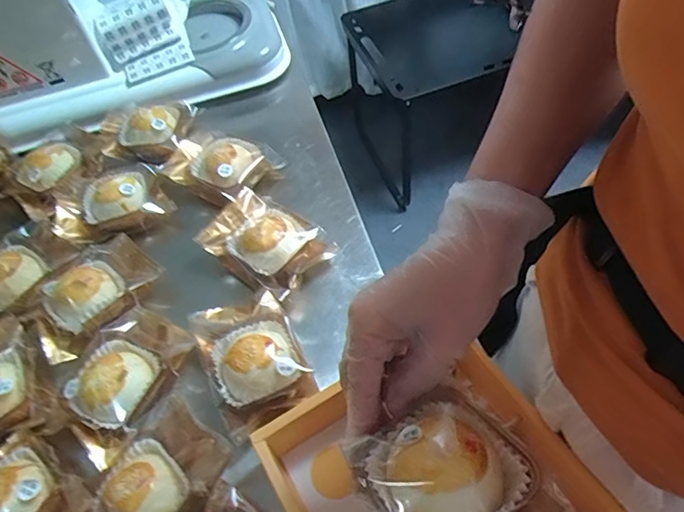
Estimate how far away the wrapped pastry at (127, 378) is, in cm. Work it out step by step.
Edge pixels: (186, 330), (88, 458)
Real size ≈ 13.4 cm
Apparent size = √((186 - 88)² + (458 - 330)²) = 161 px
Focal length ≈ 520 px
Depth = focal length · real size / apparent size = 520 · 13.4 / 161 = 43.3 cm
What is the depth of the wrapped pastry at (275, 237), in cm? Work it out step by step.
Edge pixels: (219, 213), (300, 284)
Real size ≈ 10.3 cm
Apparent size = √((300 - 219)² + (284 - 213)²) = 108 px
Depth = focal length · real size / apparent size = 520 · 10.3 / 108 = 49.6 cm
